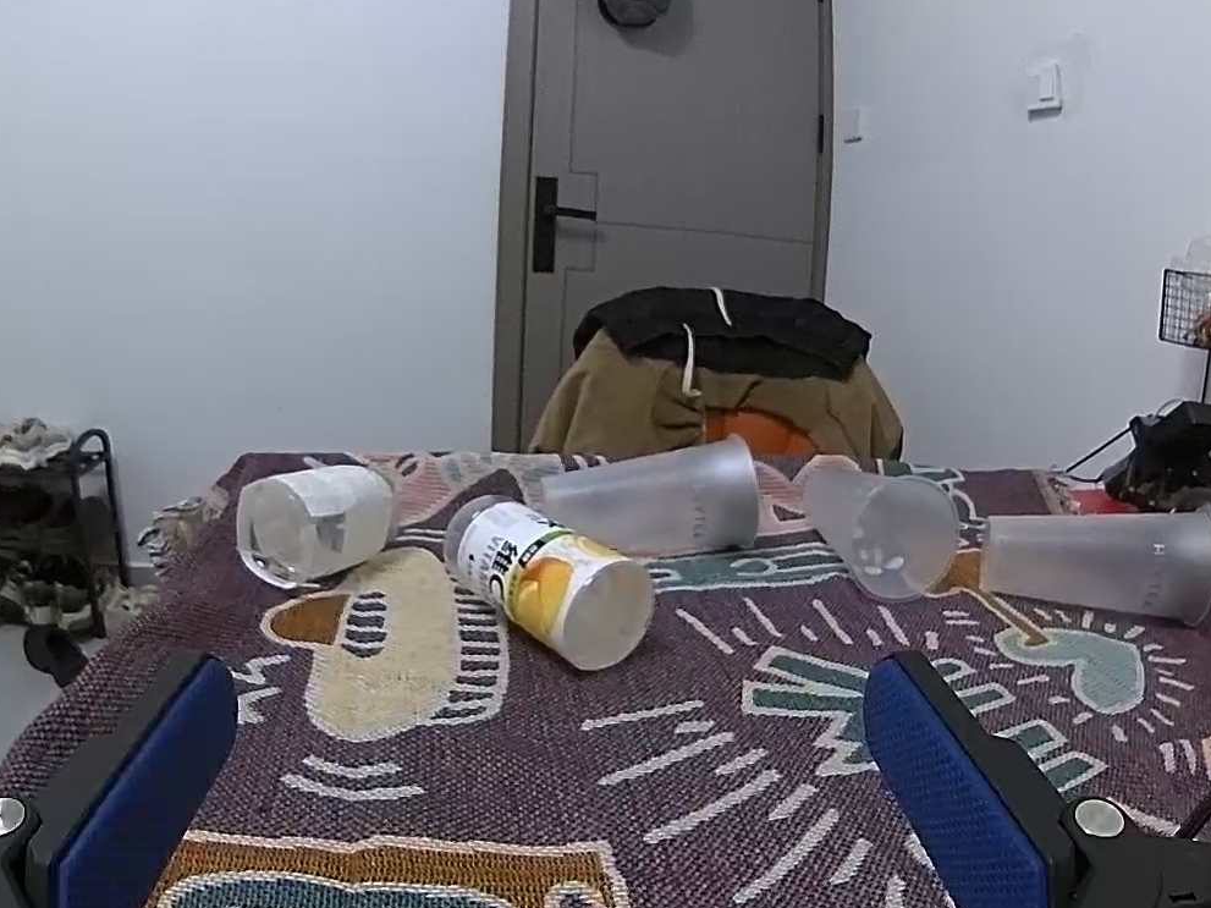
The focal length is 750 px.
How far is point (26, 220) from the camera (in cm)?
156.7
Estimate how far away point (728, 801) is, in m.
0.279
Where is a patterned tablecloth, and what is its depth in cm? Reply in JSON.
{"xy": [724, 809], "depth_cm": 27.3}
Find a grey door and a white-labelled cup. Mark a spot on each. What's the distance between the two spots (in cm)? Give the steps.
Grey door: at (662, 137), depth ≈ 179.2 cm
White-labelled cup: at (310, 522), depth ≈ 43.2 cm
Offset across the image ≈ 91.7 cm
Depth offset = 179.2 − 43.2 = 136.0 cm
Distance = √(offset across the image² + depth offset²) = √(91.7² + 136.0²) = 164.0 cm
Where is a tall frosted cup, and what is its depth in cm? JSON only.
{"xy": [1102, 552], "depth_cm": 41.8}
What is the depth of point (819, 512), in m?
0.573
